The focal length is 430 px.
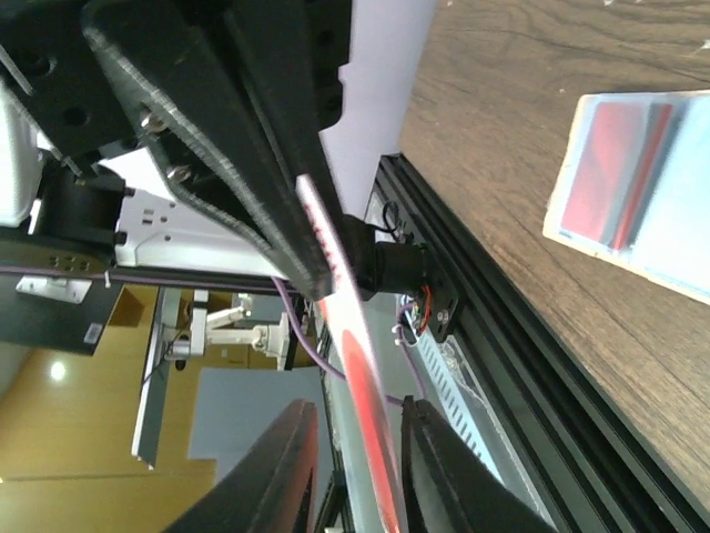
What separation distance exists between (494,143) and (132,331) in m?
3.97

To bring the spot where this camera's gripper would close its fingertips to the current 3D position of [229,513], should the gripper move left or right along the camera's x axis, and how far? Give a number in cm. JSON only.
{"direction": "left", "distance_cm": 1.7}

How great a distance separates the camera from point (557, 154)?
33.9 centimetres

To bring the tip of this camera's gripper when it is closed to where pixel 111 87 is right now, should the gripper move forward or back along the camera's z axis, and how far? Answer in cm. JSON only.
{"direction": "forward", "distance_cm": 2.8}

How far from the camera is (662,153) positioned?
0.24m

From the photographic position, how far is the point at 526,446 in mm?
337

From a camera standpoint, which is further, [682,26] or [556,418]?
[556,418]

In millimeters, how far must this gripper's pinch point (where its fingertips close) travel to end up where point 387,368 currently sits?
565

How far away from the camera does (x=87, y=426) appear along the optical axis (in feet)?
10.44

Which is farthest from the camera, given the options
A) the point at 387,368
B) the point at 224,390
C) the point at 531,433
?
the point at 224,390

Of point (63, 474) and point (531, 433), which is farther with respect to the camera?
point (63, 474)

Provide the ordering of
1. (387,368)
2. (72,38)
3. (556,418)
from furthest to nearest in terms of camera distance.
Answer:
(387,368), (556,418), (72,38)

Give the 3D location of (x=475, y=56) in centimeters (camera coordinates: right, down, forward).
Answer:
(13.7, -23.5, 47.9)

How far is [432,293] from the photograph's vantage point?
50.3cm

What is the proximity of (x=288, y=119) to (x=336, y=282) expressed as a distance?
1.54 inches

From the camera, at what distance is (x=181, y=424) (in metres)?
3.75

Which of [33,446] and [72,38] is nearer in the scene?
[72,38]

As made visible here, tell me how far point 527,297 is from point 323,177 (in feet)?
0.99

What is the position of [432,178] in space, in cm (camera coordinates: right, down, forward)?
(10.3, -11.4, 56.0)

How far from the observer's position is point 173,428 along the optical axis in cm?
370.1

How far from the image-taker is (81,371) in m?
3.42

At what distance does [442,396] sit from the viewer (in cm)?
47.0

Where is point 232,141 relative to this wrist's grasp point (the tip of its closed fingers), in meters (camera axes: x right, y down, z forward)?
(-0.028, -0.062, 0.001)

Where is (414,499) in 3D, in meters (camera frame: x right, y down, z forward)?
(0.011, 0.043, 0.079)

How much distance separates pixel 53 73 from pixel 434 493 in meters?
0.13

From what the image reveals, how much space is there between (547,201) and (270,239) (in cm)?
30.2

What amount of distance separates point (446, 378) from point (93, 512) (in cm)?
345.9
